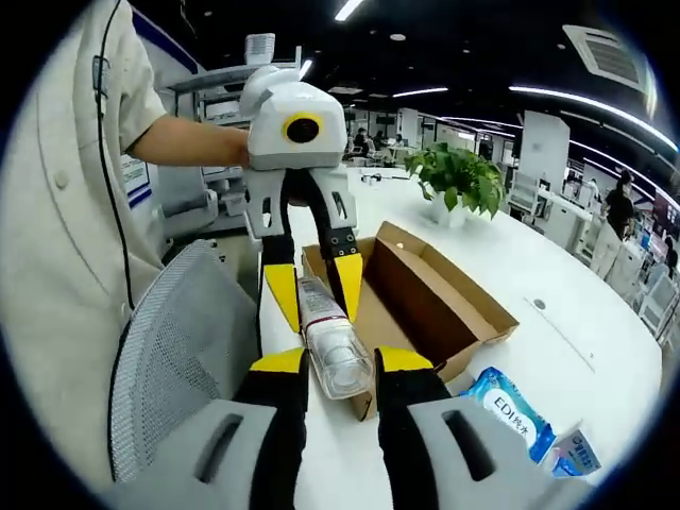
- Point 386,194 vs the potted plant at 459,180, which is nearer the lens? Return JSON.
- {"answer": "potted plant at 459,180"}
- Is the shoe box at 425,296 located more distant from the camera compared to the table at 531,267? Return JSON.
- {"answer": false}
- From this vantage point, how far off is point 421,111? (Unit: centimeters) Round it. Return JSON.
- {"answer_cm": 541}
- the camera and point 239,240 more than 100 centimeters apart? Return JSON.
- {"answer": true}
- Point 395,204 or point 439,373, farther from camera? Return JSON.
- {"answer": "point 395,204"}
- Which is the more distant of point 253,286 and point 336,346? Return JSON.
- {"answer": "point 253,286"}
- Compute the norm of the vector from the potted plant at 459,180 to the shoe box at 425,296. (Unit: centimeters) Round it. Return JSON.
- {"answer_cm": 48}
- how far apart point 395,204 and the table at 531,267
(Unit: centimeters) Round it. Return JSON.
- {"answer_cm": 61}
